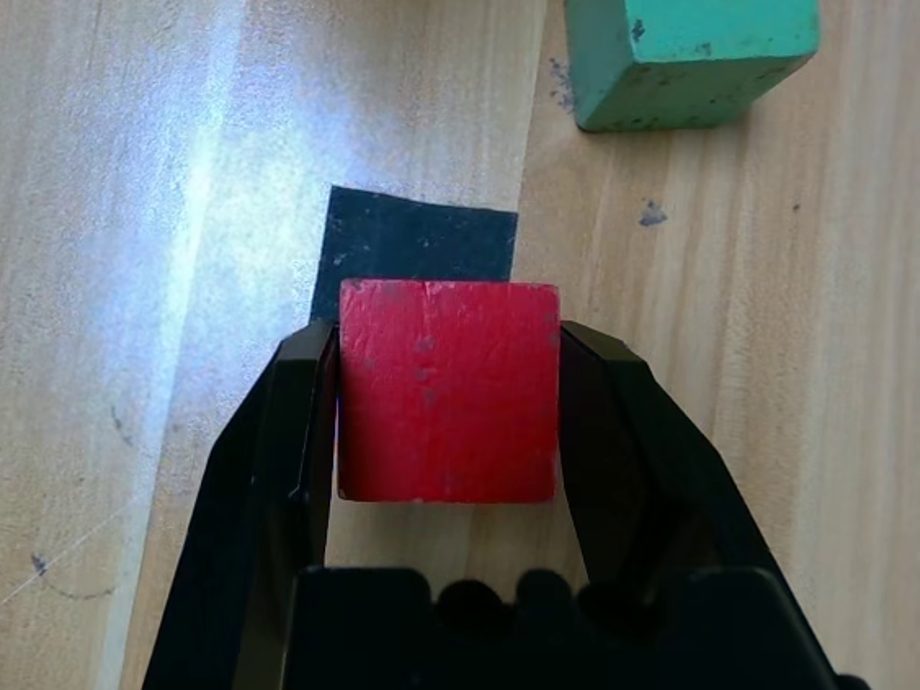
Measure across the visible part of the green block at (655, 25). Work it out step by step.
Real span ≈ 5.6 cm
Endpoints: (567, 25), (817, 25)
Span in pixels = 817 − 567 = 250 px
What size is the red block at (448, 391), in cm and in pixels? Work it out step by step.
Real span ≈ 4.0 cm
Endpoints: (447, 500), (450, 281)
Span in pixels = √((450 − 447)² + (500 − 281)²) = 219 px
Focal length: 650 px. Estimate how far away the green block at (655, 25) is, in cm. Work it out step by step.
Depth = focal length × real span ÷ span in pixels = 650 × 5.6 ÷ 250 = 14.6 cm
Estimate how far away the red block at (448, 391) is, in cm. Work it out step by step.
Depth = focal length × real span ÷ span in pixels = 650 × 4.0 ÷ 219 = 11.9 cm
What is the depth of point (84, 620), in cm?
15.6
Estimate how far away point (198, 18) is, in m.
0.175
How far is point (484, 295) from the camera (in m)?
0.119
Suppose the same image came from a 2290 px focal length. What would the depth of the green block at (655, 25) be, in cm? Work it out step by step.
Depth = focal length × real span ÷ span in pixels = 2290 × 5.6 ÷ 250 = 51.3 cm
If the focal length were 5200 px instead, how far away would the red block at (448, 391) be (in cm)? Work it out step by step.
Depth = focal length × real span ÷ span in pixels = 5200 × 4.0 ÷ 219 = 95.0 cm
